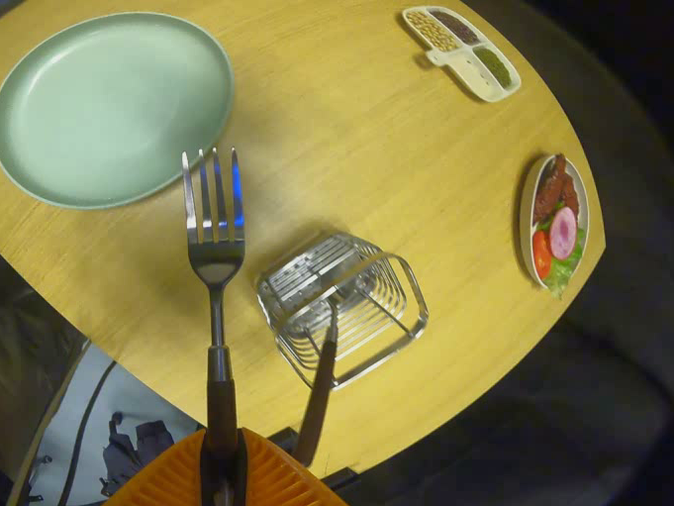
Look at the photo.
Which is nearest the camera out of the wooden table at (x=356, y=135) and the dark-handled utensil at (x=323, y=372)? dark-handled utensil
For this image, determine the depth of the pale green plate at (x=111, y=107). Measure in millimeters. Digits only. 196
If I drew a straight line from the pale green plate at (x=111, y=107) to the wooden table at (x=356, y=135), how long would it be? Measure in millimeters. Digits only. 211
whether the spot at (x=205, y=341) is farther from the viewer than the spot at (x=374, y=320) Nope
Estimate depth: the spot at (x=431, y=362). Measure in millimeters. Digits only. 406
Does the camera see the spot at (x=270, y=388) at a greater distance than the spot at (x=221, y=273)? Yep
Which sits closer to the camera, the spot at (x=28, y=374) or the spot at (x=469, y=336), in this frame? spot at (x=28, y=374)
